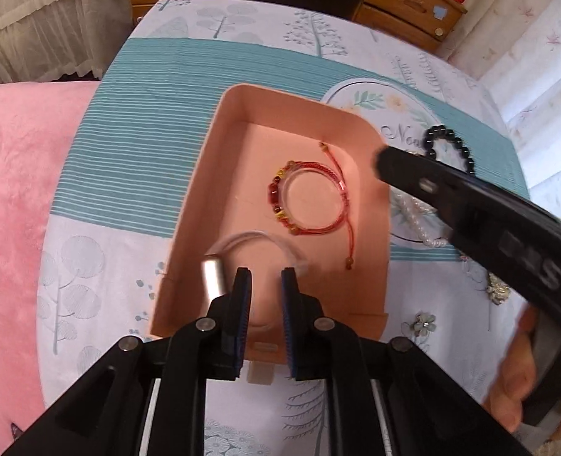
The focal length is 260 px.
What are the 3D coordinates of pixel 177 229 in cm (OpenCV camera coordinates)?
(-5.5, 0.1, 13.0)

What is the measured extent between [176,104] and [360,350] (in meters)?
0.232

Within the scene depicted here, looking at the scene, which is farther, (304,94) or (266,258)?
(304,94)

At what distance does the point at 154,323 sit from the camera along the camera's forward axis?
117mm

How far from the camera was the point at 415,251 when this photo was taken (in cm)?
21.2

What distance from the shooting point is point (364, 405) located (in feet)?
0.150

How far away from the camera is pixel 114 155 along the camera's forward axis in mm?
178

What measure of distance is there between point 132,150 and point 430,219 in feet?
0.934

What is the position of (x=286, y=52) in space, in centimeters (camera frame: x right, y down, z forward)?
(0.9, -20.1, 24.5)

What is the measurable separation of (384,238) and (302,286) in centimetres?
6.7

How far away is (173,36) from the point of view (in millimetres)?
223

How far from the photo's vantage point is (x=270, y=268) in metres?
0.182

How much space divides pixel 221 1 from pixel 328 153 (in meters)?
0.298

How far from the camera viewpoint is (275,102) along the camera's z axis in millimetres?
180

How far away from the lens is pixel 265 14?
0.861 ft

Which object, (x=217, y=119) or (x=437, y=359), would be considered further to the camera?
(x=437, y=359)

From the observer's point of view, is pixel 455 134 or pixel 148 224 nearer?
pixel 148 224

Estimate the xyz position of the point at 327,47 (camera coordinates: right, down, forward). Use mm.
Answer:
(64, -227, 263)

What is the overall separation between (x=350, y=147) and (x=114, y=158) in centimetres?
20.5

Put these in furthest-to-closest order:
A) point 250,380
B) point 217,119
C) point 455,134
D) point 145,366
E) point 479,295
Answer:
point 455,134 → point 479,295 → point 217,119 → point 250,380 → point 145,366

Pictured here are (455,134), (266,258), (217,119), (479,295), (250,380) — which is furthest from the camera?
(455,134)

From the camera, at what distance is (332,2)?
0.572m

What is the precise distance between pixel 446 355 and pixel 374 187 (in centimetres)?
18.6
